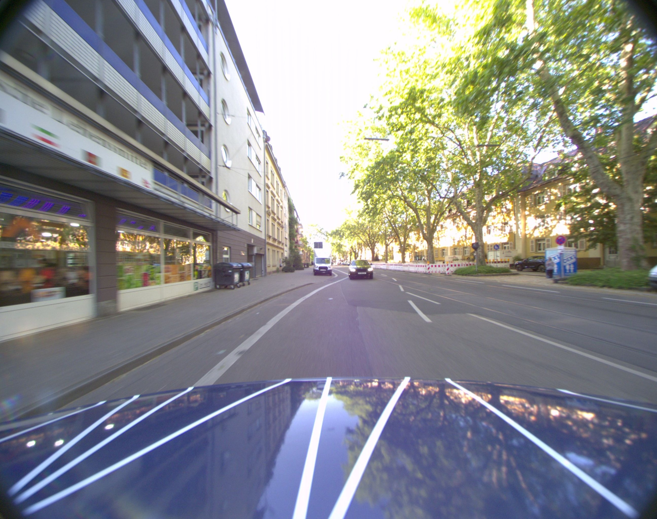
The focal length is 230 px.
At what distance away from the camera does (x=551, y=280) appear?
53.4 feet

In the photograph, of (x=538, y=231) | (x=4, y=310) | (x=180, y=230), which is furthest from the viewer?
(x=538, y=231)

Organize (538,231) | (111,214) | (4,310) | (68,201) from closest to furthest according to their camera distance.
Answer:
(4,310)
(68,201)
(111,214)
(538,231)

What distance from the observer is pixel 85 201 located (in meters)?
5.53

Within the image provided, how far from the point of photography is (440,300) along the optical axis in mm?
9453

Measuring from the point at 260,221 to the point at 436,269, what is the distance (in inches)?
785

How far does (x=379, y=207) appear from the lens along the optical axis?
3468 cm

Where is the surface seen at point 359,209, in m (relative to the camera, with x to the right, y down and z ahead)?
(5.84, -10.22, 45.29)

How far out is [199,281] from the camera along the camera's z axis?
10945 mm

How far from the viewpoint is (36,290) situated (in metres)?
4.63

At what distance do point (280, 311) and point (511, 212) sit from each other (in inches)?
1472

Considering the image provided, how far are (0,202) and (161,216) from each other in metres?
3.25

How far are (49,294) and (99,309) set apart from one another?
1118 mm

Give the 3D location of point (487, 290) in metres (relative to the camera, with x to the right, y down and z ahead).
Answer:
(8.11, 1.46, 11.84)

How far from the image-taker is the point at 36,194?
465 cm

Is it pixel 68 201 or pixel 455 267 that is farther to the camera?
pixel 455 267

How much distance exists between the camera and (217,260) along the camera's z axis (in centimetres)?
1246

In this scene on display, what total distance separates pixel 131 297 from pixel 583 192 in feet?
109

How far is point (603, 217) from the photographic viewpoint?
58.6 feet

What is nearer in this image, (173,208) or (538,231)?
(173,208)

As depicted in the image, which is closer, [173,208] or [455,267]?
[173,208]

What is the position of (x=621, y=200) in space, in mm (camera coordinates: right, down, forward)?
(14598, -3087, 11553)

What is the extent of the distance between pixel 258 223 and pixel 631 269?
970 inches
